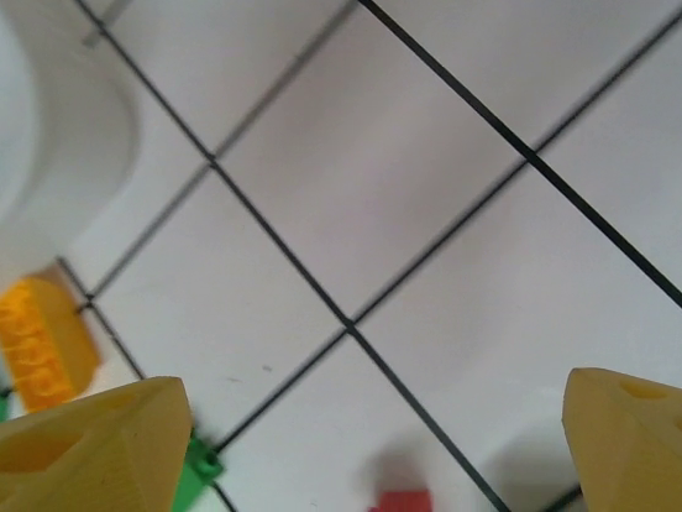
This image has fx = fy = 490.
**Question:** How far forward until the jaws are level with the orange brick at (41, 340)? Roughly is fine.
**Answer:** 11 centimeters along the approach axis.

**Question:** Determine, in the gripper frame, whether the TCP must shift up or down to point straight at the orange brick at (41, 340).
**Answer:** Move down.

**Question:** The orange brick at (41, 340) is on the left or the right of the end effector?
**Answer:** I'd say left.

